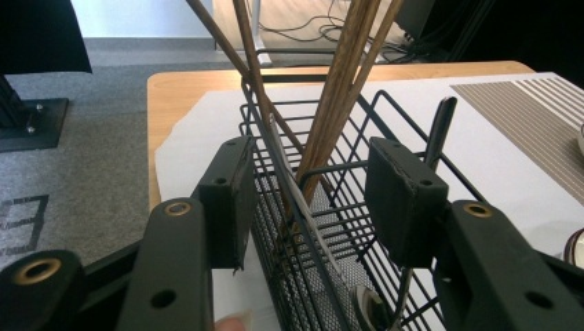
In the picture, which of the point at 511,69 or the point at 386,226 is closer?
the point at 386,226

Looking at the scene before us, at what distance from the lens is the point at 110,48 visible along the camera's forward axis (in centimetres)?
153.6

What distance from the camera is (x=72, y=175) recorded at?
3.375ft

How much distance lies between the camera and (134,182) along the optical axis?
1.047m

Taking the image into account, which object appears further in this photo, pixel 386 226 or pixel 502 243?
pixel 386 226

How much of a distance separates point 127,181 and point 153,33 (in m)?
0.917

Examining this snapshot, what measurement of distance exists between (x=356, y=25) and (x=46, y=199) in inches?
44.91

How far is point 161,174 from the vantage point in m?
0.295

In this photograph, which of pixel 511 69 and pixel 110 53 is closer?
pixel 511 69

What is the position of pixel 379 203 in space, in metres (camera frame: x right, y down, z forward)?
(0.029, 0.013, 0.098)

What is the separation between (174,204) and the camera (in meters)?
0.075

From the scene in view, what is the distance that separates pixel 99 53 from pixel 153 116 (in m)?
1.523

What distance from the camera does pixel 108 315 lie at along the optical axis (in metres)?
0.063

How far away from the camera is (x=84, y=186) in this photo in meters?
1.006

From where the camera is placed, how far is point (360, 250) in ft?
0.884

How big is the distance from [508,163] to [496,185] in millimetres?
59

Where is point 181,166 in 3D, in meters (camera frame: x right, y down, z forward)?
(-0.112, 0.002, 0.306)

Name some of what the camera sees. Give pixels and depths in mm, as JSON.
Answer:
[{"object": "chopsticks", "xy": [331, 104], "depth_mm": 206}, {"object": "black spoon handle", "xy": [442, 127], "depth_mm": 139}]
